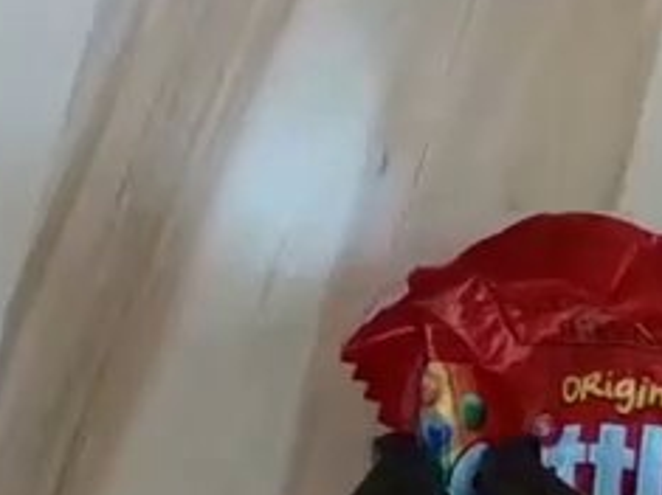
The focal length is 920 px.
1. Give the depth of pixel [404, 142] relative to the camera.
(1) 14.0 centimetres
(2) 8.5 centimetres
1
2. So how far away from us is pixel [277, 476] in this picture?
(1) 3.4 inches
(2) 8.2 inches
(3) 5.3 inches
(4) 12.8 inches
3
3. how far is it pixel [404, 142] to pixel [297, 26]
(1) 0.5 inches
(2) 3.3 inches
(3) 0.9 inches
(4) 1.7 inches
3
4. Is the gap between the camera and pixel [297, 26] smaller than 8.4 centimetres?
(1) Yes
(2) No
2
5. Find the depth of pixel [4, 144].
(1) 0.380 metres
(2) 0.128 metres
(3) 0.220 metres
2
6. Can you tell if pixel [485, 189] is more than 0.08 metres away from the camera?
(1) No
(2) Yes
2
